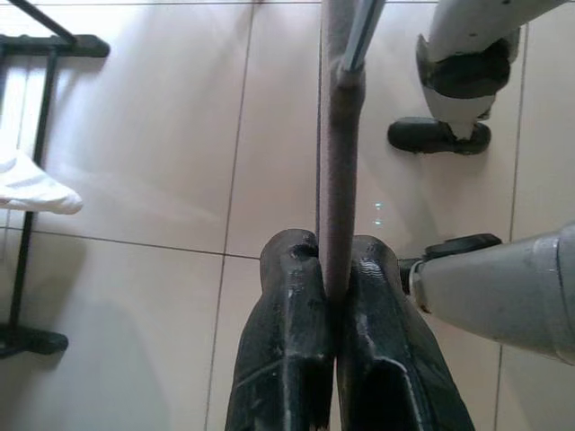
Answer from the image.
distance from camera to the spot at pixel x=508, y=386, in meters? 0.622 m
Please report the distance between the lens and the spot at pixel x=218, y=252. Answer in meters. 0.738 m
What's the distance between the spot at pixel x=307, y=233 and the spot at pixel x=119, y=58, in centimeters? 88.2 cm
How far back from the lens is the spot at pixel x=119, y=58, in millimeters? 801 mm
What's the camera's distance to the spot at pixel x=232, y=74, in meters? 0.747 m
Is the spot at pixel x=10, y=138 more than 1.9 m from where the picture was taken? no
